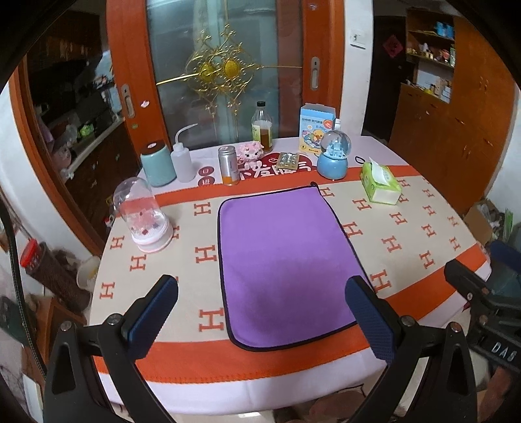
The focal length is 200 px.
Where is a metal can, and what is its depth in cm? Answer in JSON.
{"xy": [228, 165], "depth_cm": 54.7}
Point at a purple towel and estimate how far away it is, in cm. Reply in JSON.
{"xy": [288, 259], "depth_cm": 40.3}
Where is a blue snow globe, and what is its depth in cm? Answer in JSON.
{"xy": [331, 163], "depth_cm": 56.2}
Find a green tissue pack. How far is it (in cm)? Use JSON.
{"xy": [380, 184], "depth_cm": 48.3}
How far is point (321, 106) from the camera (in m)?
0.609
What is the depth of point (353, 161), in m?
0.689
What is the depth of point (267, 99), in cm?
75.5
